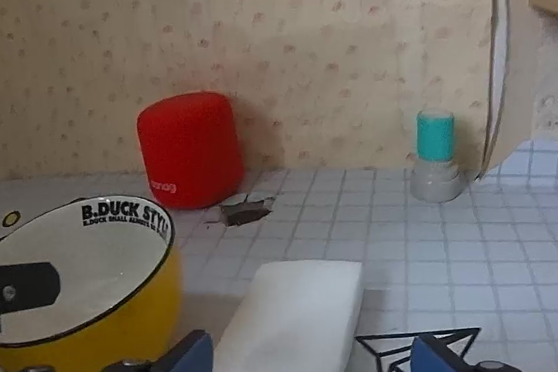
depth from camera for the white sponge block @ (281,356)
Around 190 mm
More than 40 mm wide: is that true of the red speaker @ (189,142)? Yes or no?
Yes
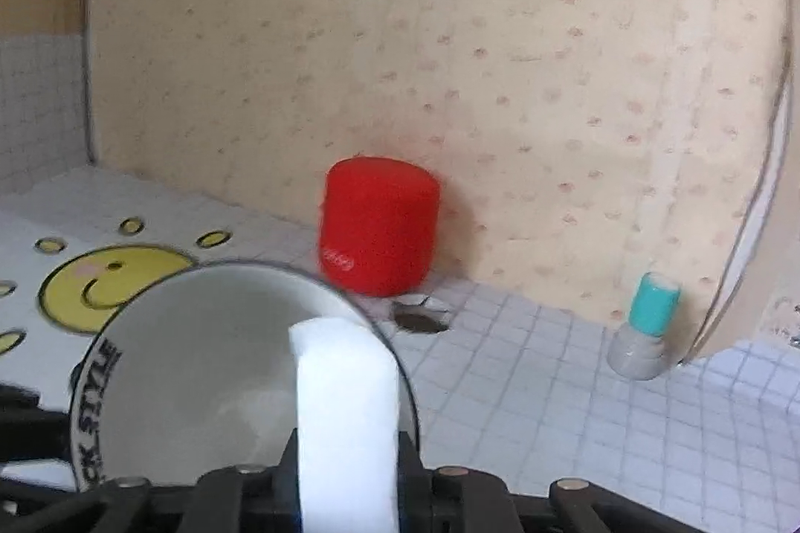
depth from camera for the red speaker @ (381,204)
Around 343 mm
